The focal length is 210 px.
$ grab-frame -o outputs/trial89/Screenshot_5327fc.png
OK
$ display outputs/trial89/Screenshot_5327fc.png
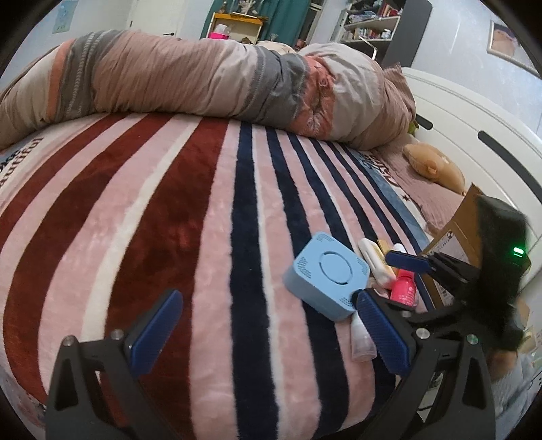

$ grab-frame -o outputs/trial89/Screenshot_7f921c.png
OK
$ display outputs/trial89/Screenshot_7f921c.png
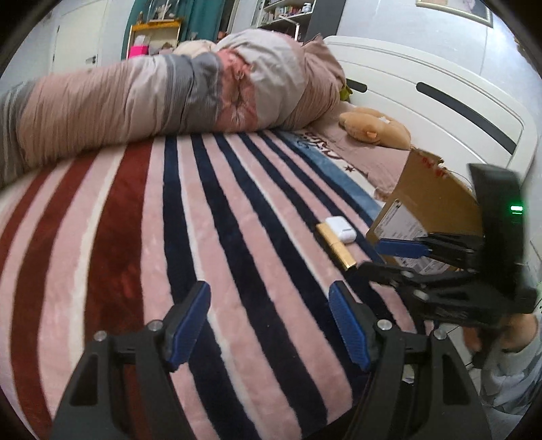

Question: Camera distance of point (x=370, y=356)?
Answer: ~6.0 cm.

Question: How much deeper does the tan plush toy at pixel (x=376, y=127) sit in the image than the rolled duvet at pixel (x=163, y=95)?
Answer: ~14.8 cm.

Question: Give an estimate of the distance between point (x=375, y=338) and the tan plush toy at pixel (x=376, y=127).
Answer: ~63.0 cm.

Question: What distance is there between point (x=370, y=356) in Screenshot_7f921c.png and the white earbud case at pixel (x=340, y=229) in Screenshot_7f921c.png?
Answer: ~25.9 cm.

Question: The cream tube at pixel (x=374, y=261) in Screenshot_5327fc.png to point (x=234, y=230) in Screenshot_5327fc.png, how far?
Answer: ~18.2 cm.

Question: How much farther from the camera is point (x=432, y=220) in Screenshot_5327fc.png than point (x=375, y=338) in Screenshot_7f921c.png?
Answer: 33.6 cm.

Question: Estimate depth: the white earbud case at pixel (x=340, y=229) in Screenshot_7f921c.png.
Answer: ~30.5 cm.

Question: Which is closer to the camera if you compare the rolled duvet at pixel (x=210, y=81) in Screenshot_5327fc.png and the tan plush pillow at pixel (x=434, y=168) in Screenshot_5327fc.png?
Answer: The rolled duvet.

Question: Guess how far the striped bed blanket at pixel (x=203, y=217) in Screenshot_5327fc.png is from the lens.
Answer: ~23.3 cm.

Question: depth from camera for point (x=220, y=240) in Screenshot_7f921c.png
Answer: ~26.0 cm.

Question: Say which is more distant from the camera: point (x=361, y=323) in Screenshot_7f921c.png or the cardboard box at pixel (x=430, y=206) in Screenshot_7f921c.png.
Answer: The cardboard box at pixel (x=430, y=206) in Screenshot_7f921c.png.

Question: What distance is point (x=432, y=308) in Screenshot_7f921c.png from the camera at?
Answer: ~9.6 cm.

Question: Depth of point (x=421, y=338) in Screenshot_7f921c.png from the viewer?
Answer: ~6.4 cm.

